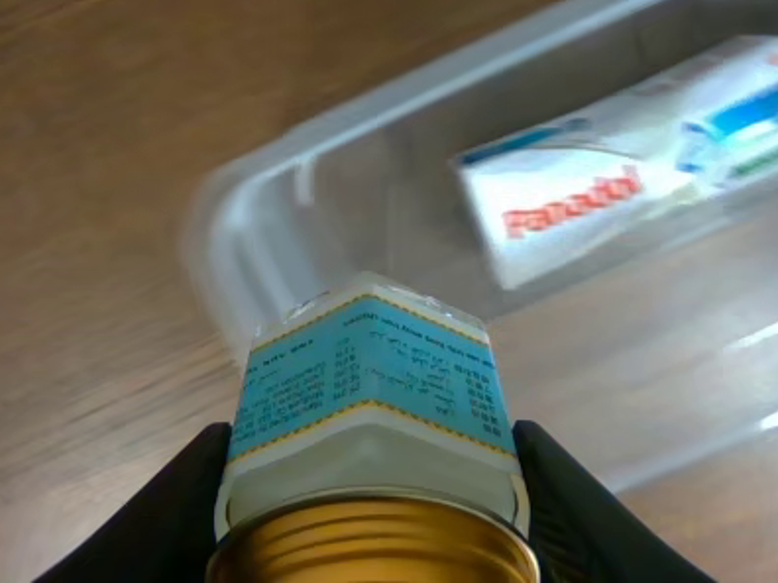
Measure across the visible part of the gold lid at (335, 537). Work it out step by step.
True size ≈ 3.5 cm
Opposite edges: (226, 537), (519, 537)
Size in pixels = 519 - 226 = 293 px
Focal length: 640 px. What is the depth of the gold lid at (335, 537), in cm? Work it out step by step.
Distance = focal length · true size / size in pixels = 640 · 3.5 / 293 = 7.6 cm
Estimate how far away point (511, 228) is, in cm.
22.6
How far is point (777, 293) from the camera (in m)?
0.286
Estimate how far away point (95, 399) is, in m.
0.274
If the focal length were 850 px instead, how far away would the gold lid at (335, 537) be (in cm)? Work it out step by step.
Distance = focal length · true size / size in pixels = 850 · 3.5 / 293 = 10.2 cm
